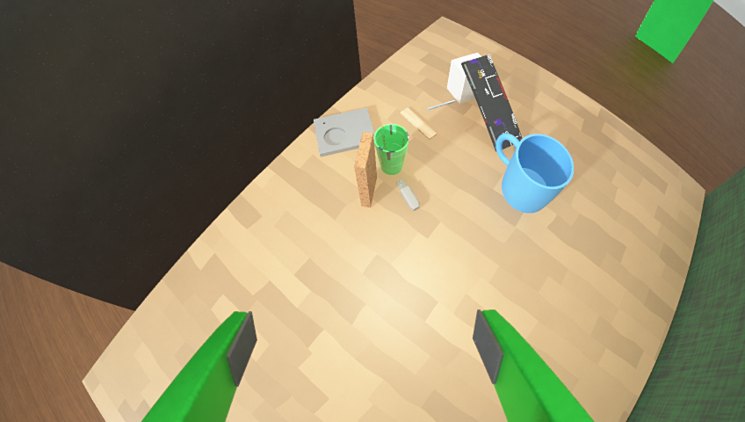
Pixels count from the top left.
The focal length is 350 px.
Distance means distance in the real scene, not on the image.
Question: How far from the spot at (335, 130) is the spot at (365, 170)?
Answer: 188 millimetres

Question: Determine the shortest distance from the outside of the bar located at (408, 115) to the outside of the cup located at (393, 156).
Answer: 62 millimetres

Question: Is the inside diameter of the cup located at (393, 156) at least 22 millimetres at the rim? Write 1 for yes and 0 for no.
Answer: 1

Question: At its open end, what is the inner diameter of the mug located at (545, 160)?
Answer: 83 millimetres

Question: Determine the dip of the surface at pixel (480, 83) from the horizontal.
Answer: 32°

